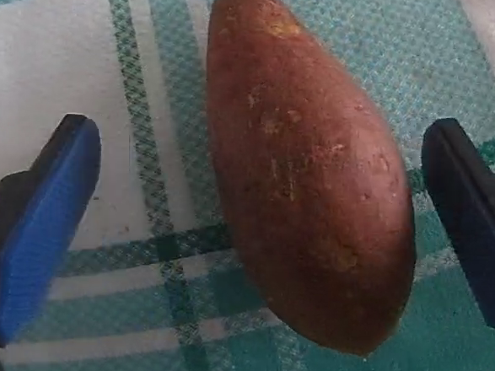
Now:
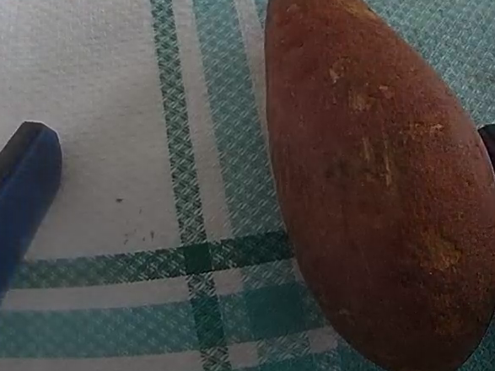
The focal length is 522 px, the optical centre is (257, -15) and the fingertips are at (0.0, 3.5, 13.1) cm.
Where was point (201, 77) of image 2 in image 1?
[161, 82]
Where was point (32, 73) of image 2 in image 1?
[9, 86]
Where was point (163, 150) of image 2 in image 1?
[130, 151]
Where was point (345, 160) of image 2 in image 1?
[258, 179]
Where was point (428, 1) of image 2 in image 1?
[370, 0]
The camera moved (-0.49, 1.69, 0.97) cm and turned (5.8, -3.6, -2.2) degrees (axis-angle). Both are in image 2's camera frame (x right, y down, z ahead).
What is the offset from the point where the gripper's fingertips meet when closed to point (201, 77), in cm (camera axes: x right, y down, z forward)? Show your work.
Same point in image 1: (161, 82)
Lens distortion: small
With the camera's turn undone = (161, 82) rotated by (-5.8, 3.6, 2.2) degrees = (188, 133)
Parallax in y = 133 - 77 = 56 px
Pixels from centre = 133 - (-15) = 148 px
Depth = (focal length * move down - pixels from centre * move ahead) / parallax = (522 * 1.69 - 148 * 0.97) / 56 = (882.18 - 143.56) / 56 = 738.62 / 56 = 13.2 cm
Right of the camera = (x - centre x) * depth / focal length = (201 - 257) * 13.2 / 522 = -1.4 cm
Down from the camera = (y - centre y) * depth / focal length = (77 - (-15)) * 13.2 / 522 = 2.3 cm
From the fingertips = (right, down, depth) - fingertips = (-1.4, 2.3, 13.2) - (0.0, 3.5, 13.1) = (-1.4, -1.2, 0.1) cm
Is that point where the fingertips would close? maybe
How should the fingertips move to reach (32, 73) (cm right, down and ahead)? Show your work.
Same point in image 1: (9, 86)
Lens distortion: large, but it mostly cancels out here
With the camera's turn undone = (9, 86) rotated by (-5.8, 3.6, 2.2) degrees = (38, 129)
Parallax in y = 129 - 73 = 56 px
Pixels from centre = 129 - (-15) = 144 px
Depth = (focal length * move down - pixels from centre * move ahead) / parallax = (522 * 1.69 - 144 * 0.97) / 56 = (882.18 - 139.68) / 56 = 742.5 / 56 = 13.3 cm
Right of the camera: about -6.2 cm
Down from the camera: about 2.4 cm
From the fingertips = (right, down, depth) - fingertips = (-6.2, 2.4, 13.3) - (0.0, 3.5, 13.1) = (-6.2, -1.1, 0.2) cm
Is that point where the fingertips would close? no
